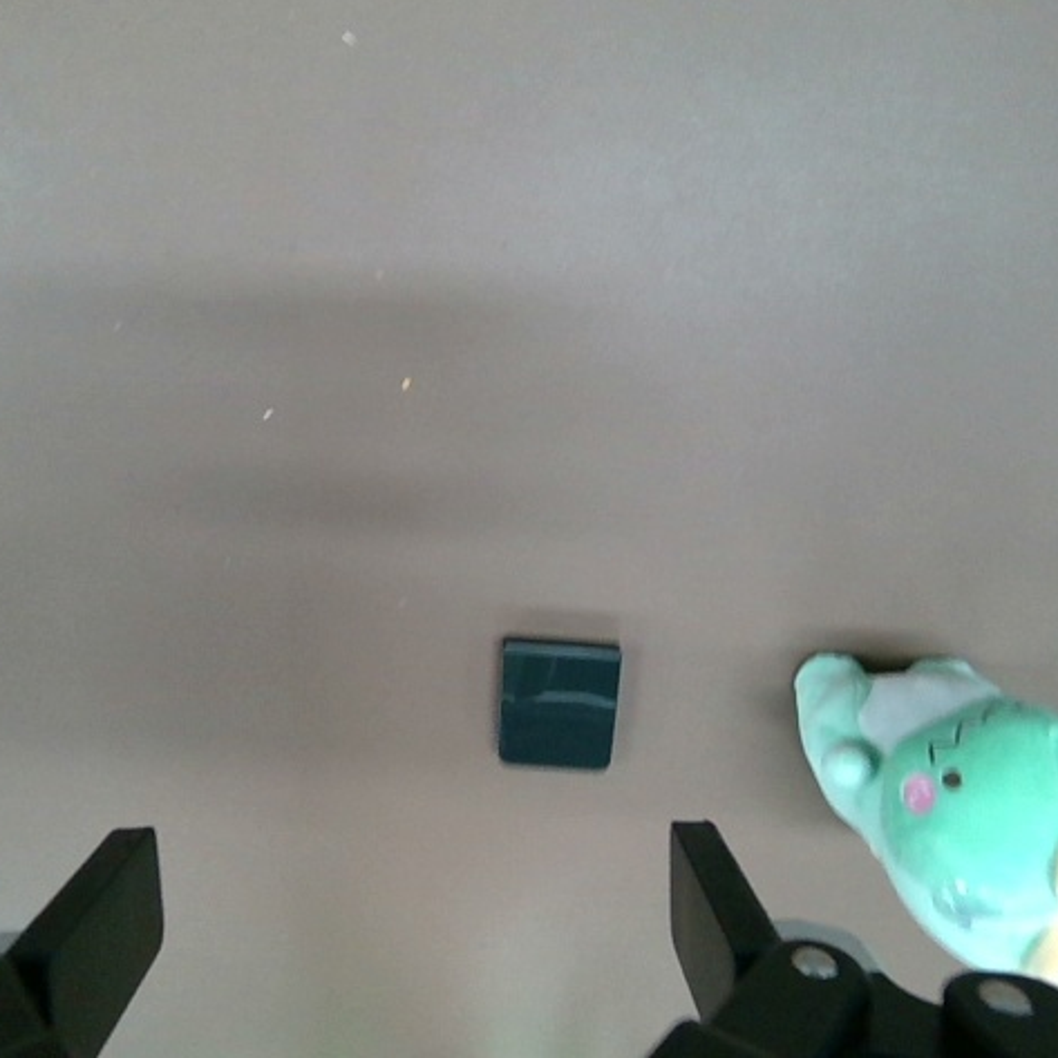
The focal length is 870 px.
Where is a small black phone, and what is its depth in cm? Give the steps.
Position in the image: (558, 705)
Endpoints: (499, 700), (615, 707)
Size in pixels = sqrt((615 - 499)^2 + (707 - 700)^2) = 116 px
Real size ≈ 7.0 cm
Distance = focal length * real size / size in pixels = 870 * 7.0 / 116 = 52.5 cm
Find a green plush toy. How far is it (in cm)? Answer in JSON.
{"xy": [980, 815], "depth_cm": 36.1}
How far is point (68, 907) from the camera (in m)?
0.12
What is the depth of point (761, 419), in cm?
47.7
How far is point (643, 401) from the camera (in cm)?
47.9
